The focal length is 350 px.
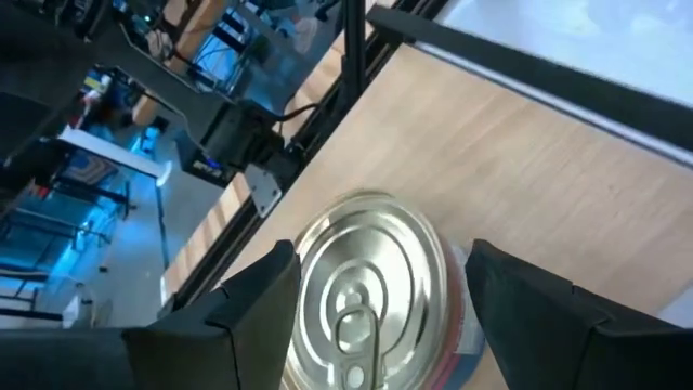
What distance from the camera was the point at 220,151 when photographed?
0.426 metres

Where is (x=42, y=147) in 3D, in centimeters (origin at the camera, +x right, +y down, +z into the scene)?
(-263.4, -43.4, 297.4)

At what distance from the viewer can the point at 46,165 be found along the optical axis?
3.003 metres

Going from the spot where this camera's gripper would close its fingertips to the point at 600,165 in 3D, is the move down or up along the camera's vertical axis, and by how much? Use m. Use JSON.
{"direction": "up", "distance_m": 0.031}

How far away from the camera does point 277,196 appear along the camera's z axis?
1.645 feet

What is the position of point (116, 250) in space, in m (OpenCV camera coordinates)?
(-2.314, 0.519, 3.445)

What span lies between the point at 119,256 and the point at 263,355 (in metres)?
3.920

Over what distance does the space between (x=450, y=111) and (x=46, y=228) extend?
15.111 ft

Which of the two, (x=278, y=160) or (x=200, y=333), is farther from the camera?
(x=278, y=160)

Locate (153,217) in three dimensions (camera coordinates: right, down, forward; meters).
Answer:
(-1.761, 0.168, 3.122)

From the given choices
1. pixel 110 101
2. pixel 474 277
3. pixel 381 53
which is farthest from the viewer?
pixel 110 101

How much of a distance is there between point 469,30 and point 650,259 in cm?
36.2

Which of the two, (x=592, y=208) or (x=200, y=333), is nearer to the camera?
(x=200, y=333)

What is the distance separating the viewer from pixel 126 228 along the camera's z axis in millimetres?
3510

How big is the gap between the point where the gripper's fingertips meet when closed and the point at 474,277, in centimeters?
2.8

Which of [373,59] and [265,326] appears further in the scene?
[373,59]

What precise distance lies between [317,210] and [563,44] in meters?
0.278

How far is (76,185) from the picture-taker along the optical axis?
11.437 feet

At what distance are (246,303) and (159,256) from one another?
3.024 m

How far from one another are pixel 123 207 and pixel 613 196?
4.450 metres

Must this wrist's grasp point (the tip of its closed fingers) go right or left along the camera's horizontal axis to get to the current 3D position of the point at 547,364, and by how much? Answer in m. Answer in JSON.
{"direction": "right", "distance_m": 0.029}

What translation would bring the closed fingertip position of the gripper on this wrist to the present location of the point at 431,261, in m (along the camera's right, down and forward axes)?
(0.019, 0.004, 0.016)

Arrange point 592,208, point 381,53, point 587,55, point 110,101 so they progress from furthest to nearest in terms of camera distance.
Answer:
point 110,101, point 381,53, point 587,55, point 592,208

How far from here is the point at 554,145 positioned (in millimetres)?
141

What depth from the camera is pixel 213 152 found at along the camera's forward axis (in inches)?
16.75

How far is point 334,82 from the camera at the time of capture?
0.512 metres

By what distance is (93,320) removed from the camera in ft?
10.112
